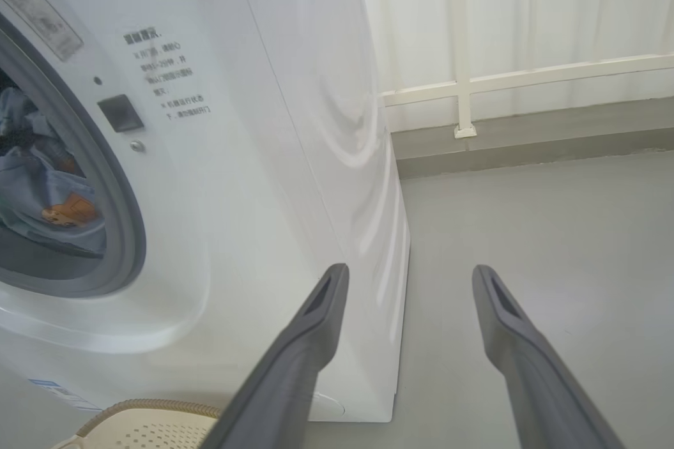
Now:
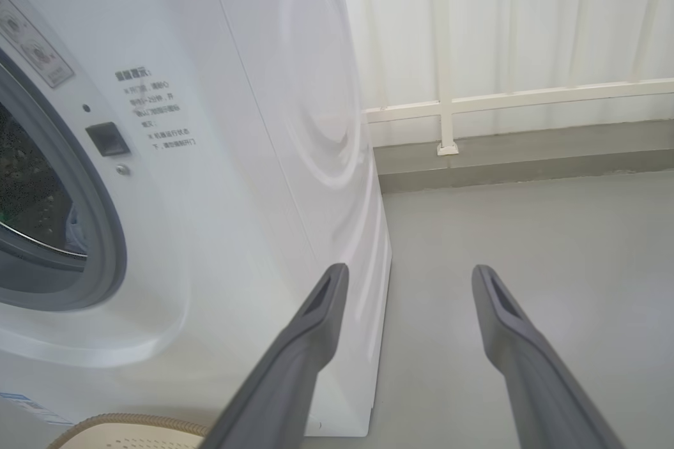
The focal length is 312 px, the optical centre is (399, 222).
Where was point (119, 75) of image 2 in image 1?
[128, 37]
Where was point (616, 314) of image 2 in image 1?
[649, 298]
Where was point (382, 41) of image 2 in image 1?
[396, 21]
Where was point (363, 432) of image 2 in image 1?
[386, 418]
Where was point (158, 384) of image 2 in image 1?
[182, 370]
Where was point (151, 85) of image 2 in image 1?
[161, 47]
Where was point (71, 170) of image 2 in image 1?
[85, 150]
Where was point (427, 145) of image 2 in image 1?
[443, 129]
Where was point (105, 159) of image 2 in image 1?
[118, 136]
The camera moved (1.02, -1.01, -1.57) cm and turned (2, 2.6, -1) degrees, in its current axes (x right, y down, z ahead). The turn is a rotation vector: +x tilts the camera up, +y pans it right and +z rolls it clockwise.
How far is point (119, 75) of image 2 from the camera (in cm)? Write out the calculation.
Match in image 1: (128, 37)
Lens distortion: too large to triangulate
Depth by eye ≈ 16.3 cm
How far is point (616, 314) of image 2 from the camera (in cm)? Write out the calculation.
Match in image 1: (649, 298)
Lens distortion: too large to triangulate
Depth by eye ≈ 54.5 cm
